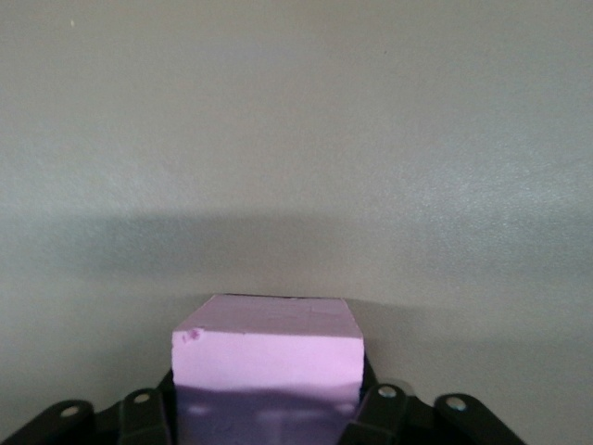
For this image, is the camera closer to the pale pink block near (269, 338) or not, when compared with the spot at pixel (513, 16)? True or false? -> true
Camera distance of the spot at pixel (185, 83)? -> The spot at pixel (185, 83) appears at a camera distance of 17.8 cm.
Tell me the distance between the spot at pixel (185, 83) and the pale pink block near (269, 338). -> In the real scene, the spot at pixel (185, 83) and the pale pink block near (269, 338) are separated by 13.3 cm, point to point.
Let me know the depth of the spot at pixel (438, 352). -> Along the camera's viewing axis, the spot at pixel (438, 352) is 17.0 cm out.
